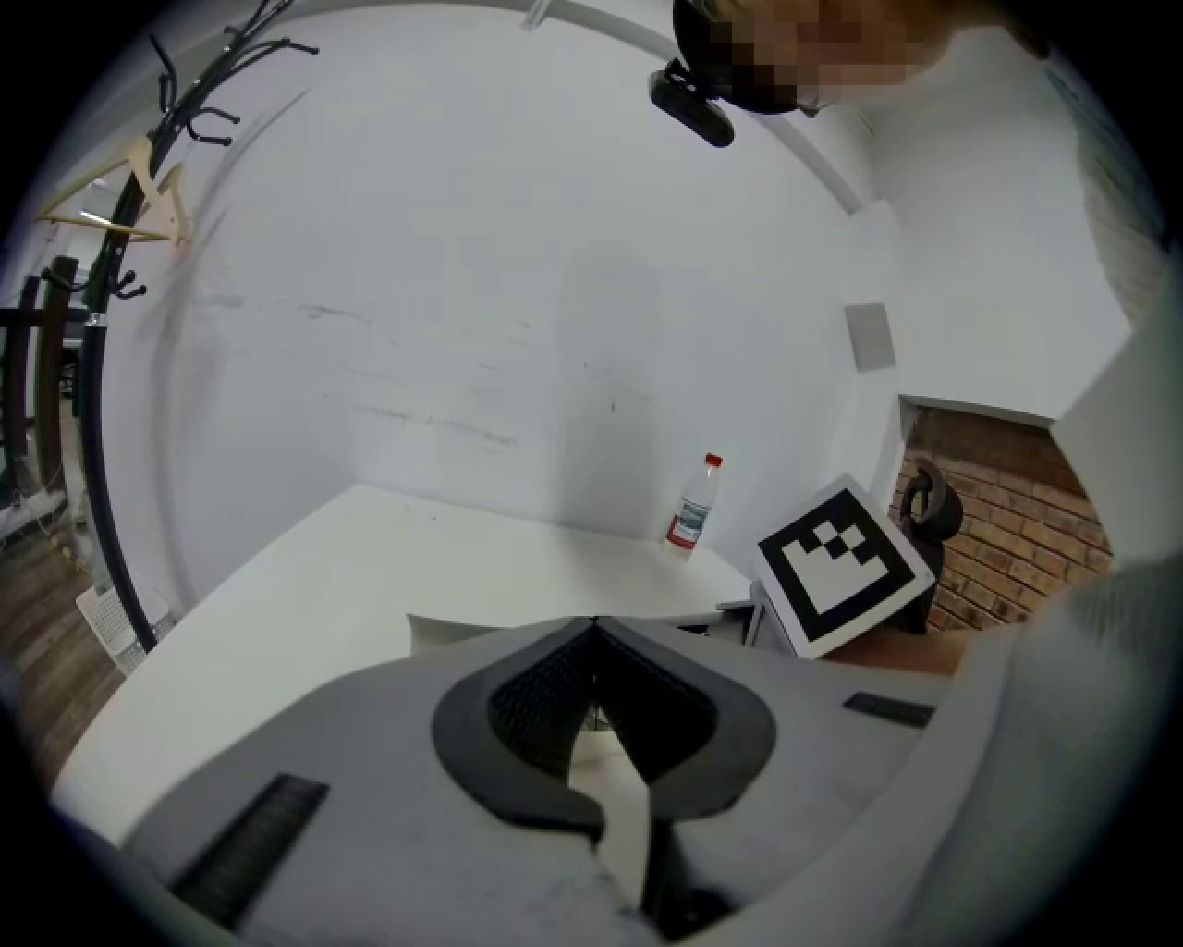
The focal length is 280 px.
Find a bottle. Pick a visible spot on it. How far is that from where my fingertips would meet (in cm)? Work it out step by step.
Where the fingertips would meet: pixel (612, 600), depth: about 11.0 cm
Bottle: pixel (688, 524), depth: about 53.6 cm
Ahead = object depth - fingertip depth = 53.6 - 11.0 = 42.6 cm
Right of the fingertips: about 18.3 cm
Down from the fingertips: about 5.0 cm
Straight-line distance = sqrt(ahead^2 + right^2 + down^2) = sqrt(42.6^2 + 18.3^2 + 5.0^2) = 46.6 cm
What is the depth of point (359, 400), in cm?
41.2
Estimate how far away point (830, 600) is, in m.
0.087
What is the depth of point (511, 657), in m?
0.073
